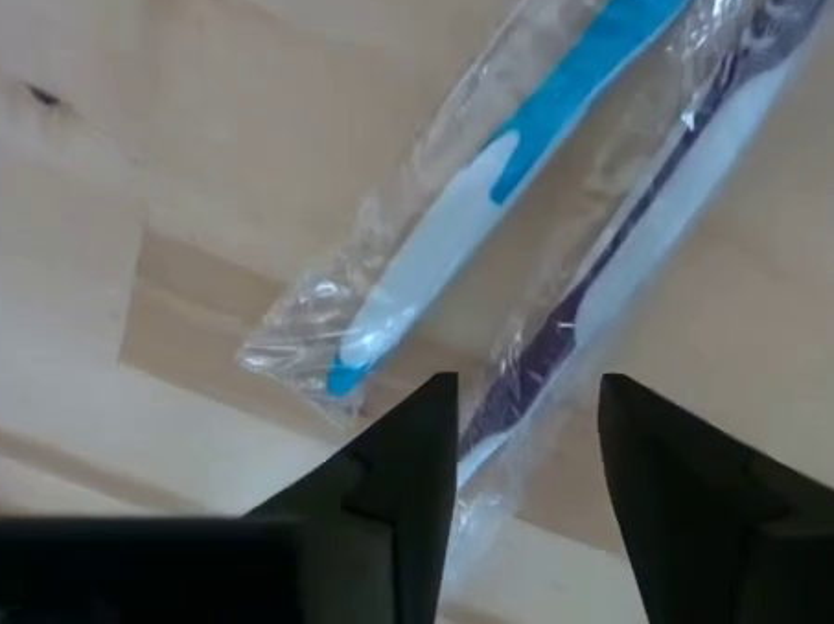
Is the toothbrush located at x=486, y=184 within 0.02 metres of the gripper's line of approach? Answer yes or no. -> No
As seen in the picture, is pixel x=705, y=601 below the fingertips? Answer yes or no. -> Yes
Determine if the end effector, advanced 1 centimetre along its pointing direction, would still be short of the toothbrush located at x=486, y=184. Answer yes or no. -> Yes
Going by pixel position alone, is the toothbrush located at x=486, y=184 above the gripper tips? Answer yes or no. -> Yes
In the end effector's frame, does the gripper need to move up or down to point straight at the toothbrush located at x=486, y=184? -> Up
